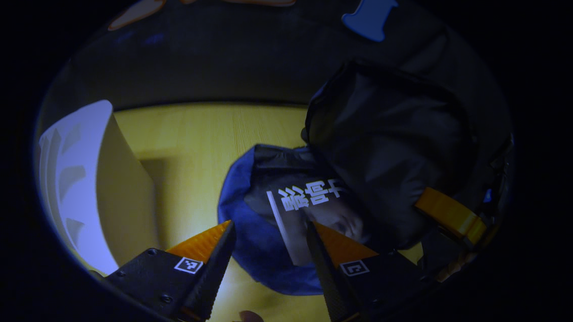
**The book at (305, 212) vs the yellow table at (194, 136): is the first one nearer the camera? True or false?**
true

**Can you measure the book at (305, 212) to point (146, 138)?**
419 millimetres

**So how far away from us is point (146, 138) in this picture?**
294 millimetres

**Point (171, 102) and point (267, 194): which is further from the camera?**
point (171, 102)

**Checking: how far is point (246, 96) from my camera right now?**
396 millimetres

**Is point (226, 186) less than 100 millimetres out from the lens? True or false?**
false

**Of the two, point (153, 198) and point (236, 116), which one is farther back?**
point (236, 116)

